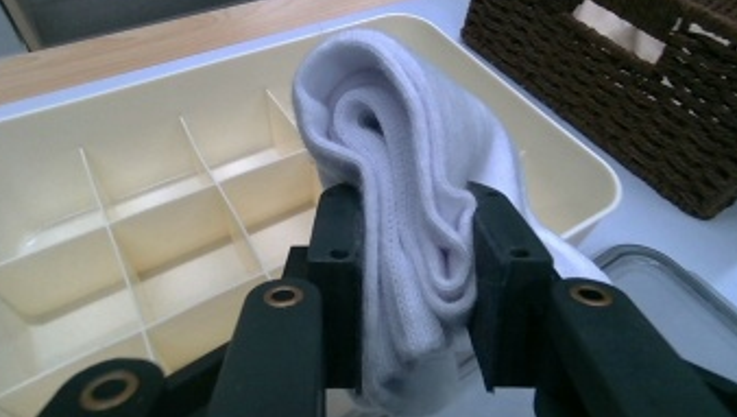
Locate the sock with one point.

(408, 225)

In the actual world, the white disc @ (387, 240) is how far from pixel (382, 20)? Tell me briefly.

I can't answer that: there isn't a white disc in the photo.

